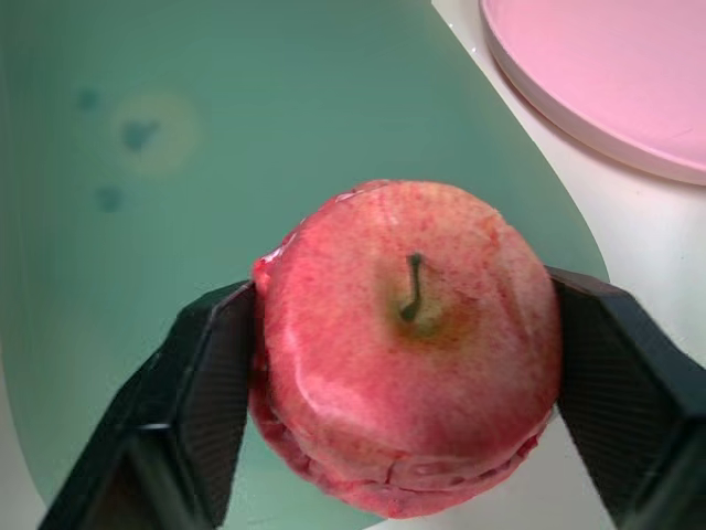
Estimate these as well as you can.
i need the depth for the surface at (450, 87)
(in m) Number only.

0.205

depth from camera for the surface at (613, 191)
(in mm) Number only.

183

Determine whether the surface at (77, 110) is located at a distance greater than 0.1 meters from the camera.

yes

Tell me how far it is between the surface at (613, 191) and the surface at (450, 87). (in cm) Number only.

8.6

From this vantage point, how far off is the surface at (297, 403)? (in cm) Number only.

6.9

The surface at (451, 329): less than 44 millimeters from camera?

no

